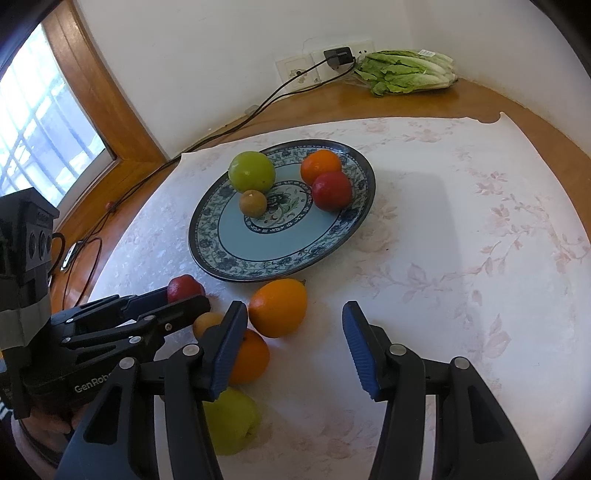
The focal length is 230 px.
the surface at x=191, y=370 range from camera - 6.5 cm
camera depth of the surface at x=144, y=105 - 35.6 cm
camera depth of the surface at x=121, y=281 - 23.7 cm
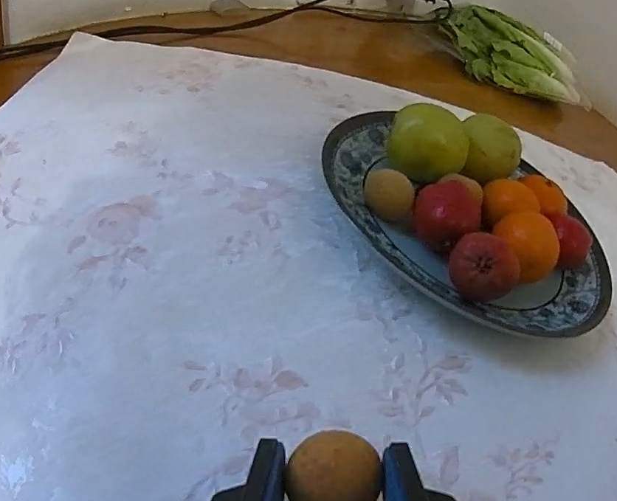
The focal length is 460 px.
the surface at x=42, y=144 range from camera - 21.4 cm
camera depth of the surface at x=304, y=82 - 33.5 cm
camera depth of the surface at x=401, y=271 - 17.0 cm
